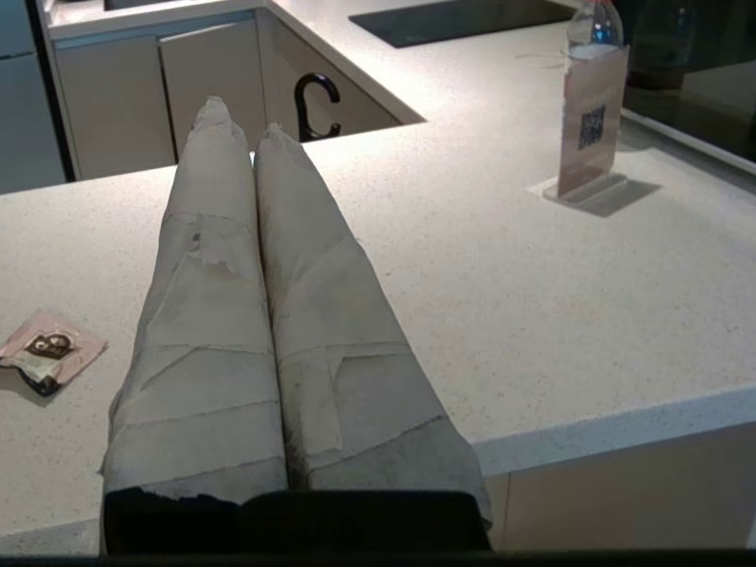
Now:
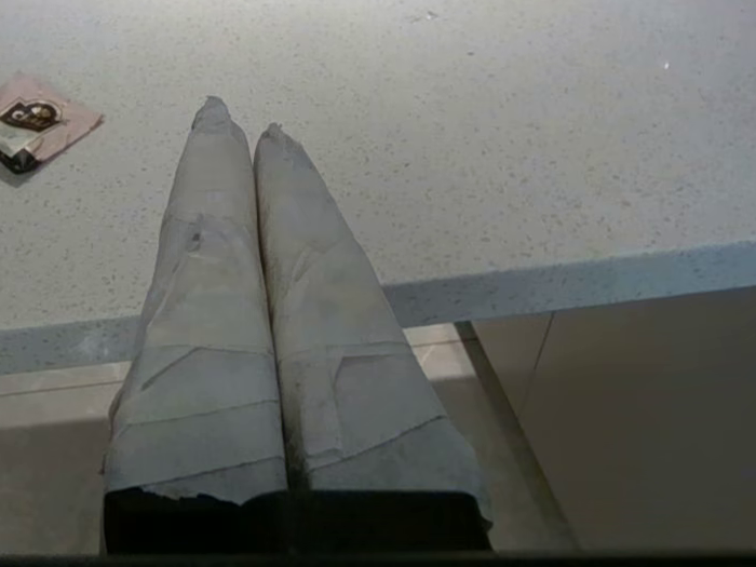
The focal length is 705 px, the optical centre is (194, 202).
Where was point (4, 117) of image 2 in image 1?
[29, 347]
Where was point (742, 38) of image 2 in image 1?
[587, 250]
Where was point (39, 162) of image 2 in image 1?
[60, 385]
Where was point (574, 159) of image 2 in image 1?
[463, 360]
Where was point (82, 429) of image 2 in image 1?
out of view
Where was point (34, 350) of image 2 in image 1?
[66, 542]
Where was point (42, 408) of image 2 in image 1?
out of view
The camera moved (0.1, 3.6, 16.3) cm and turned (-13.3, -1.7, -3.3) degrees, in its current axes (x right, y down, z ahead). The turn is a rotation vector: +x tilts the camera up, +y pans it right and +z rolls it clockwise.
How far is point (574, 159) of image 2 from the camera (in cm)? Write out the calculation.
Same point in image 1: (463, 360)
Lens distortion: small
Without the rotation = (463, 360) rotated by (13.3, 1.7, 3.3) degrees = (475, 210)
Shift in x = 475 - 574 = -99 px
Pixels from centre = 475 - 194 = 281 px
Depth = (focal length * move right - pixels from centre * move ahead) / shift = (705 * 0.1 - 281 * 16.3) / (-99) = (70.5 - 4580.3) / (-99) = -4509.8 / (-99) = 45.6 cm
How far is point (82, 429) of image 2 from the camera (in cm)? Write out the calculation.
Same point in image 1: out of view, so can't triangulate
Depth by eye ~ 130.0 cm
